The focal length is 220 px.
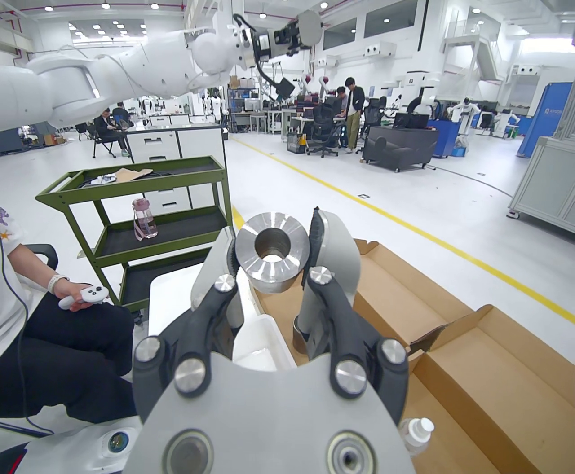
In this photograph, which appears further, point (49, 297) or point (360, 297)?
point (49, 297)

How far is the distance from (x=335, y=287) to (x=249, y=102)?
6670 millimetres

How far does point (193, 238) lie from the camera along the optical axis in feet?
3.449

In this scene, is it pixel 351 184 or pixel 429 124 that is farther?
pixel 429 124

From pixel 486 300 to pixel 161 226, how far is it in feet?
6.460

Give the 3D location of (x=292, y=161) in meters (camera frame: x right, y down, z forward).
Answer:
(0.197, -1.170, 3.849)

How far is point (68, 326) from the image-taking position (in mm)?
556

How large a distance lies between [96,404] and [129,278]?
2.604 ft

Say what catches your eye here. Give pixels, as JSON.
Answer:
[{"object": "green cart", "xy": [134, 217]}, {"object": "silver metal bushing", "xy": [272, 256]}]

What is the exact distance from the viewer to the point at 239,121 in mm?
5928

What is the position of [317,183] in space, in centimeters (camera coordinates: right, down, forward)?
(48.9, -57.1, 286.7)

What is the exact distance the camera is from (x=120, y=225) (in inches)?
45.25

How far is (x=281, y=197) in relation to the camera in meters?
2.518

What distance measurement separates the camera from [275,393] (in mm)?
54

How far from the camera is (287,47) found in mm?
435

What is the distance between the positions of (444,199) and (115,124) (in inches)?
220.17

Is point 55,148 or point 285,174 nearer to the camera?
point 285,174

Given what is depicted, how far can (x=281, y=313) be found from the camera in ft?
1.692
